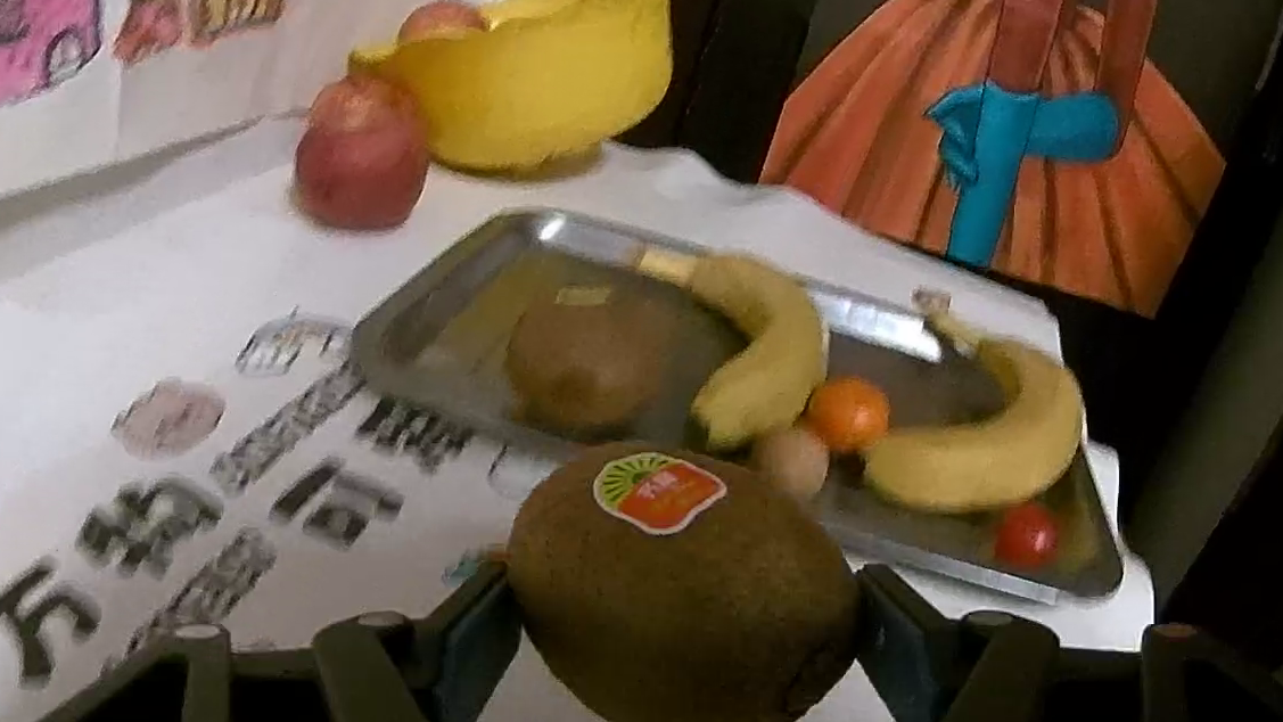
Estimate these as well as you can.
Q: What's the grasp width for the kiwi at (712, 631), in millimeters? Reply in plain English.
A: The kiwi at (712, 631) is roughly 56 mm across.
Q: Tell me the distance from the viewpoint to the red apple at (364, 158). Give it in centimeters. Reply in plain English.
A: The distance between the lens and the red apple at (364, 158) is 37.2 cm.
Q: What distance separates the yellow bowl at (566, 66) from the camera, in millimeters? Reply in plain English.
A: The camera sees the yellow bowl at (566, 66) at a depth of 445 mm.
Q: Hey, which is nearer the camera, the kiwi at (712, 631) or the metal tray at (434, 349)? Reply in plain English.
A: When the kiwi at (712, 631) and the metal tray at (434, 349) are compared by distance to the camera, the closer is the kiwi.
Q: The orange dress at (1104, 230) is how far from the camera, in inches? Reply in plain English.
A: The distance between the lens and the orange dress at (1104, 230) is 38.1 in.
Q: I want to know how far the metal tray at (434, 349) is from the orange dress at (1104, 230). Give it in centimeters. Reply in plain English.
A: The Euclidean distance from the metal tray at (434, 349) to the orange dress at (1104, 230) measures 91.9 cm.
